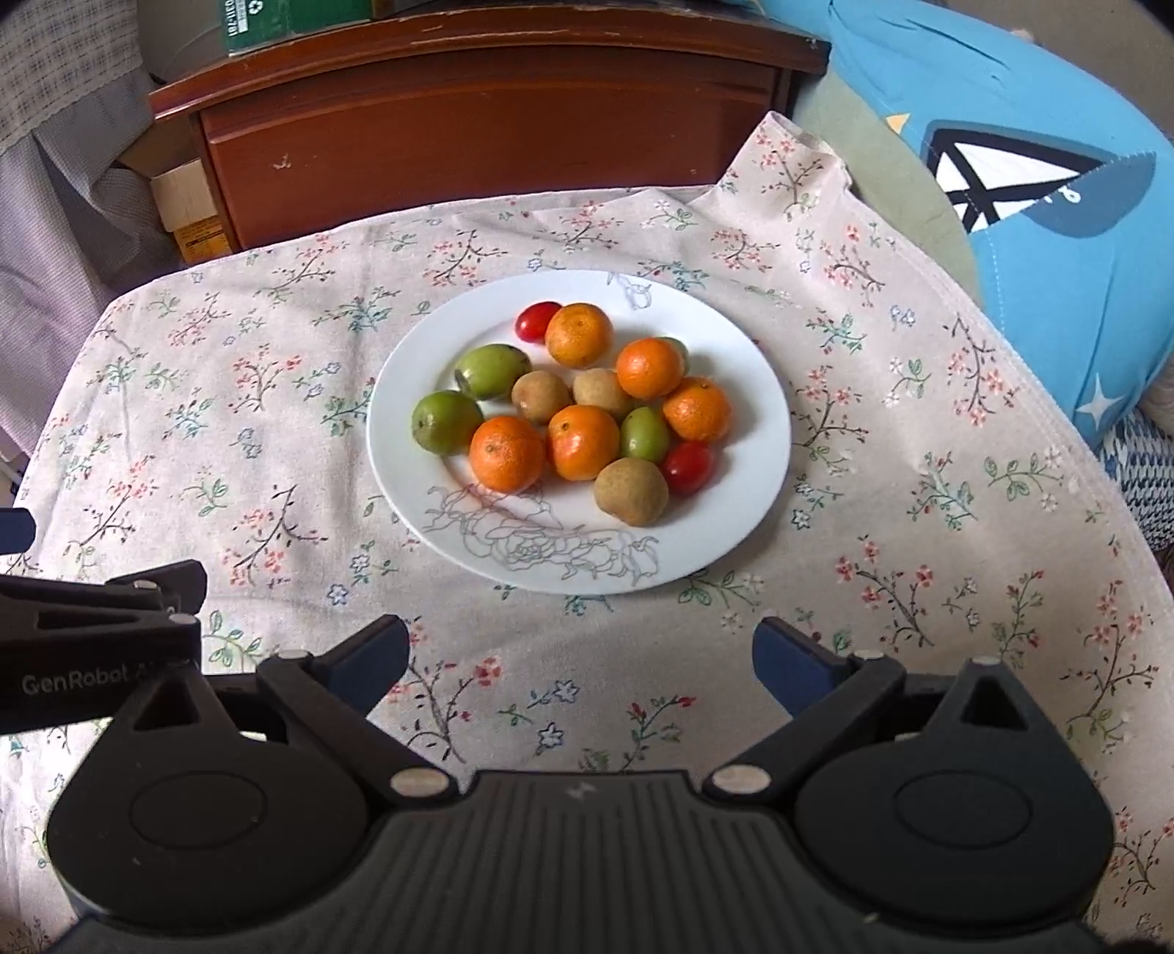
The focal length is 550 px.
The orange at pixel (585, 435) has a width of 29 mm.
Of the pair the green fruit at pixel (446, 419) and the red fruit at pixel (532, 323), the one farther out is the red fruit.
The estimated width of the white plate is 201 mm.
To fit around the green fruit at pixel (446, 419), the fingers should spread 28 mm.
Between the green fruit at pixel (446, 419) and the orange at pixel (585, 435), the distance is 59 mm.
